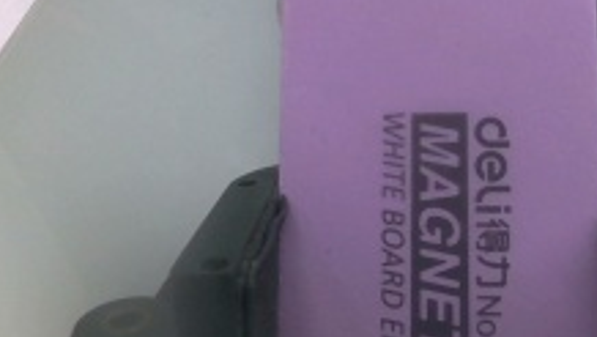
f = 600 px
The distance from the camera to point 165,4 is 16.9 cm.
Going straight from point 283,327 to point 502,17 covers 5.6 cm.
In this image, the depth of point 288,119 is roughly 9.2 cm.
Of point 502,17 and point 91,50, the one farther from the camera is point 91,50.
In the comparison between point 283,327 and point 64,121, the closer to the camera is point 283,327.
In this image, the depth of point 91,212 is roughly 17.3 cm.
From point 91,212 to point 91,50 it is 4.7 cm.
